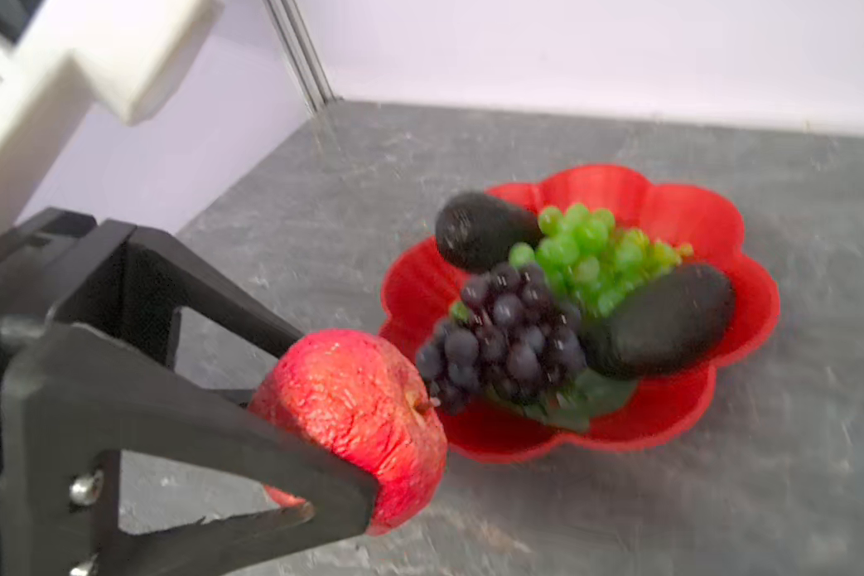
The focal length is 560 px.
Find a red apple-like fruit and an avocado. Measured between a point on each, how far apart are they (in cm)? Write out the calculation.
Red apple-like fruit: at (340, 392), depth ≈ 12.7 cm
Avocado: at (484, 223), depth ≈ 39.3 cm
Difference across the image ≈ 11.1 cm
Depth difference = 39.3 - 12.7 = 26.6 cm
Total distance = √(difference across the image² + depth difference²) = √(11.1² + 26.6²) = 28.8 cm
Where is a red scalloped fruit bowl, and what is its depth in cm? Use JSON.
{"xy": [678, 212], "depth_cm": 38.5}
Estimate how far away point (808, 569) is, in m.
0.265
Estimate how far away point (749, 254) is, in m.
0.398
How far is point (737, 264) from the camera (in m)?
0.336
